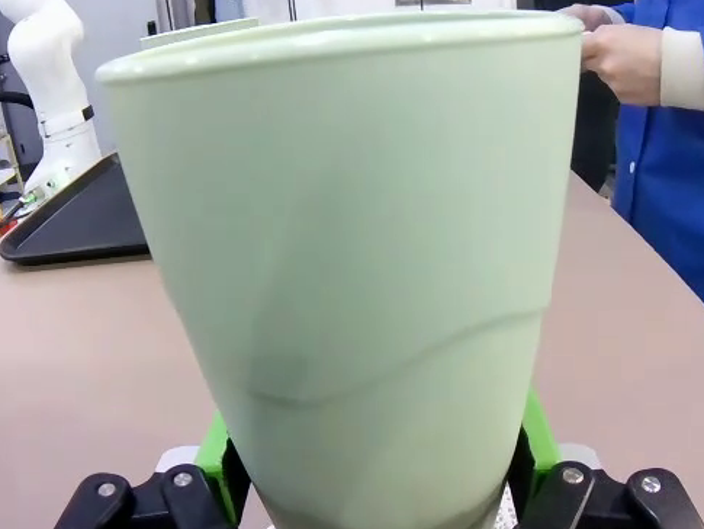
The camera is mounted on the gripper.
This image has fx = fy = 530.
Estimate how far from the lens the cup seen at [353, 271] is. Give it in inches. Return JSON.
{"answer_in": 2.6}

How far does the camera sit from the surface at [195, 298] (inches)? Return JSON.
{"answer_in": 3.0}

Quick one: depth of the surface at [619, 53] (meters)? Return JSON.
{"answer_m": 0.385}

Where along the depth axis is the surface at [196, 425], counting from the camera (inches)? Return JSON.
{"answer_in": 9.0}

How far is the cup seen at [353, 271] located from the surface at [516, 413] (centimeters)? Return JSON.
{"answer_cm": 5.3}

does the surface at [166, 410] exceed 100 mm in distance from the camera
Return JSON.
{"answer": true}

